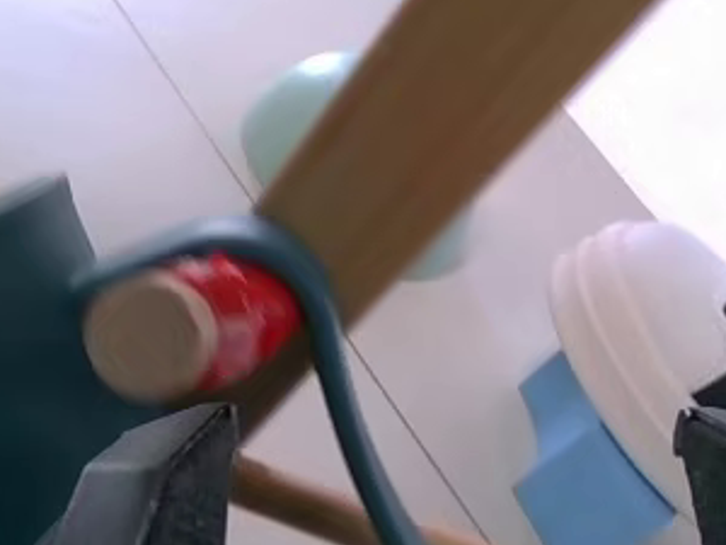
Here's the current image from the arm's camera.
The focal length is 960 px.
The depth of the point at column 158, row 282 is 0.114 m.
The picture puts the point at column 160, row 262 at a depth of 0.122 m.
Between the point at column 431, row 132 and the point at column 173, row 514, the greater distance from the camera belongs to the point at column 431, row 132.
